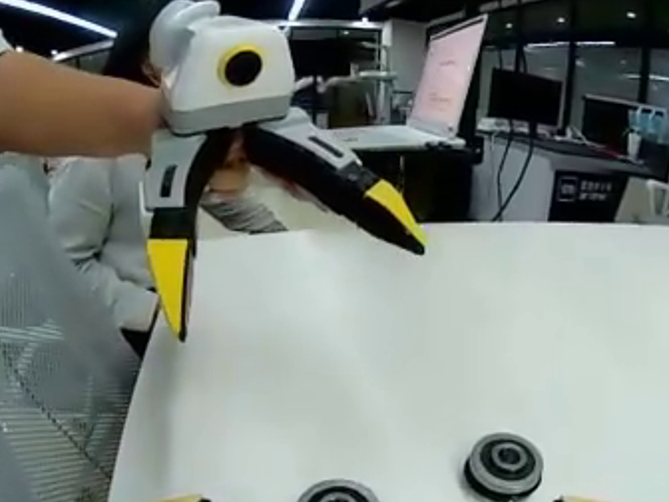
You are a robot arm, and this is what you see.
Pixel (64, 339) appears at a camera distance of 27.1 cm.
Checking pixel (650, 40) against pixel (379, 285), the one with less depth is pixel (379, 285).
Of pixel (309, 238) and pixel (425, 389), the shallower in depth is pixel (425, 389).
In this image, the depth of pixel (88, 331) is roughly 29.5 cm.
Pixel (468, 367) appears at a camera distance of 29.8 cm.
